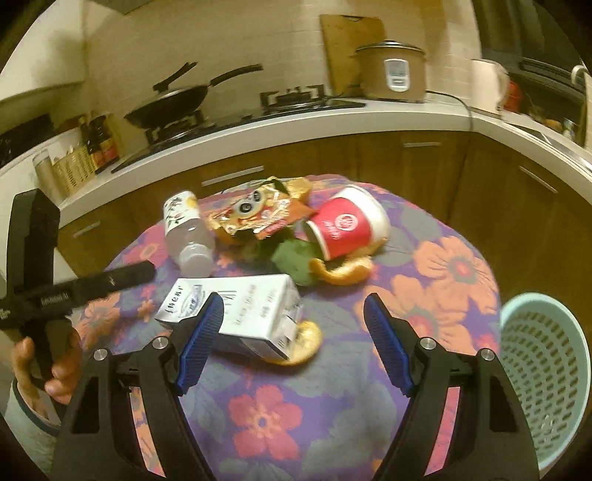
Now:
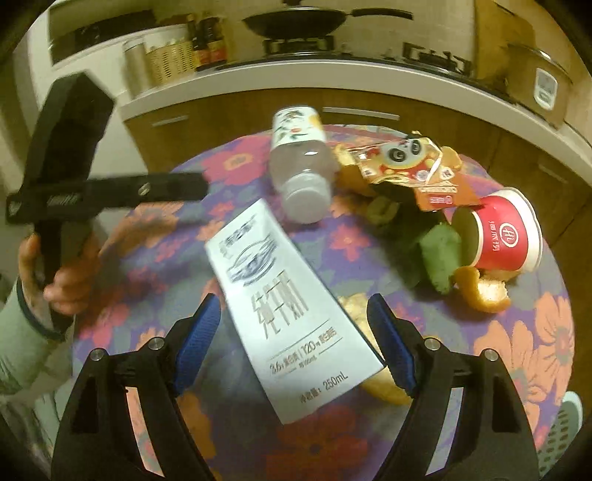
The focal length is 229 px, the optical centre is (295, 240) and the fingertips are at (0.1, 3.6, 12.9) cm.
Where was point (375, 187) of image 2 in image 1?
[236, 237]
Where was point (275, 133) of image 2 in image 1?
[165, 222]
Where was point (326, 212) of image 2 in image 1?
[213, 267]
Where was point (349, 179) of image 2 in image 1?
[224, 237]
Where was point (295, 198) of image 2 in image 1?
[187, 265]
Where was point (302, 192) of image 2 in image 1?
[190, 259]
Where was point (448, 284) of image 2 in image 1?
[309, 277]
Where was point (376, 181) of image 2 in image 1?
[233, 232]
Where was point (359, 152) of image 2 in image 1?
[220, 216]
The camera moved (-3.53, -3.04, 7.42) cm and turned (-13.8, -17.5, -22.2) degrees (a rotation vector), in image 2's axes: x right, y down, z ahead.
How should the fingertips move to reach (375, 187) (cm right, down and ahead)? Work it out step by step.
Match in image 1: (236, 237)
Lens distortion: too large to triangulate
Depth ≈ 16.0 cm
Right of the camera ≈ 6.0 cm
Down from the camera ≈ -4.0 cm
Offset = (right, down, depth) - fingertips = (6.0, -4.0, 16.0) - (0.1, 3.6, 12.9) = (5.9, -7.6, 3.1) cm
Between the fingers? no
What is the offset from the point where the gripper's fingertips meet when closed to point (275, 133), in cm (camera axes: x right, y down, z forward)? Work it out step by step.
Match in image 1: (165, 222)
Lens distortion: too large to triangulate
Depth ≈ 22.0 cm
Right of the camera ≈ -2.2 cm
Down from the camera ≈ -11.2 cm
Offset = (right, down, depth) - fingertips = (-2.2, -11.2, 22.0) - (0.1, 3.6, 12.9) = (-2.3, -14.8, 9.1) cm
Between the fingers? no
